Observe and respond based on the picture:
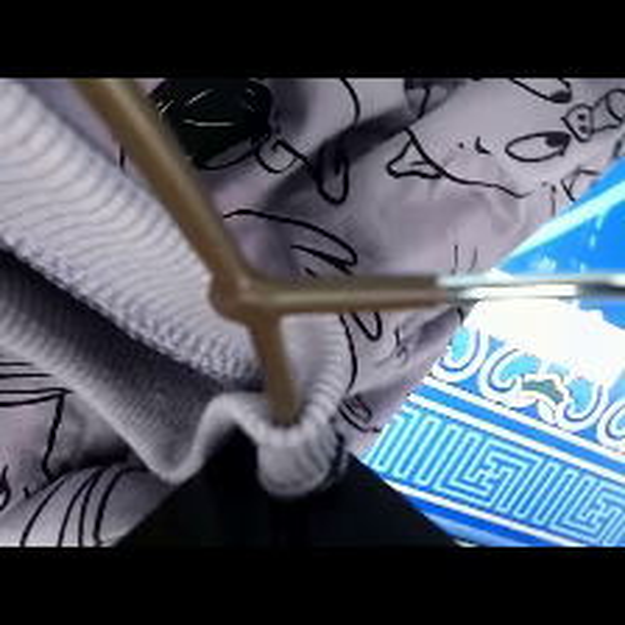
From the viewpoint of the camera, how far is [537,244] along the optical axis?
15.12 inches
